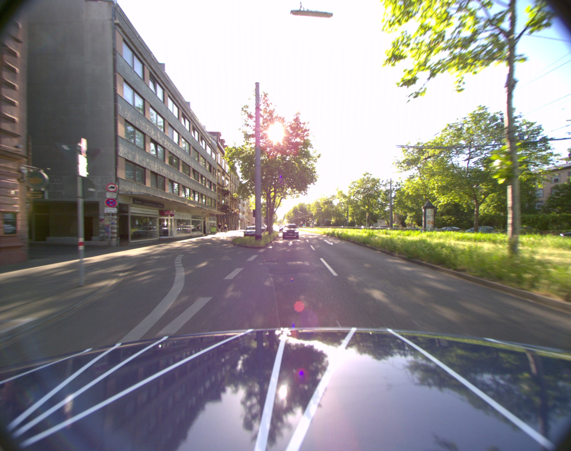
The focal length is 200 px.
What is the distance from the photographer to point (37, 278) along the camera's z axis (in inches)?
255

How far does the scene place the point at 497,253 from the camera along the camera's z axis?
212 inches

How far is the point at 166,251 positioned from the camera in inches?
499

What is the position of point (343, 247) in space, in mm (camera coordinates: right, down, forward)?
(3130, 1072, 11108)

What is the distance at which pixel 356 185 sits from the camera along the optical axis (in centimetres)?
5648

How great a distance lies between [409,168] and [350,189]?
25.8 m

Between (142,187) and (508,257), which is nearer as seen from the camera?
(508,257)

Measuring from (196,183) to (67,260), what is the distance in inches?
756

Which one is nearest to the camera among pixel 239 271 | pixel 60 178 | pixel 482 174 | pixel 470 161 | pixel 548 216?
pixel 239 271

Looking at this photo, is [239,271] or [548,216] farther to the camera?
[548,216]

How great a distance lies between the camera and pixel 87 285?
5.88m

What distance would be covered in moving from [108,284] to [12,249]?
5.69 metres

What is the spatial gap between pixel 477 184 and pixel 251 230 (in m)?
27.7

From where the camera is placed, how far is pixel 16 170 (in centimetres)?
802

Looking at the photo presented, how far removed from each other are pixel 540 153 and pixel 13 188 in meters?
44.0

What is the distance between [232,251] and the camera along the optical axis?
12.7 meters

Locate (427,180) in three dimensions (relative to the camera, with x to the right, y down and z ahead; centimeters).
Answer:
(2442, -817, 3483)

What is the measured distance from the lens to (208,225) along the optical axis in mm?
32376

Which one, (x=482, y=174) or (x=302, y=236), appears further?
(x=482, y=174)

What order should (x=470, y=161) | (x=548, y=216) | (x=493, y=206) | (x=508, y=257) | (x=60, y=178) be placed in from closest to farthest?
(x=508, y=257)
(x=60, y=178)
(x=470, y=161)
(x=548, y=216)
(x=493, y=206)

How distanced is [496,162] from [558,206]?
162 feet

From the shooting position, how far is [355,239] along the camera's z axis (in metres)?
14.8

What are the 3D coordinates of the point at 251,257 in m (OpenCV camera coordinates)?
(-1.80, 1.51, 10.32)
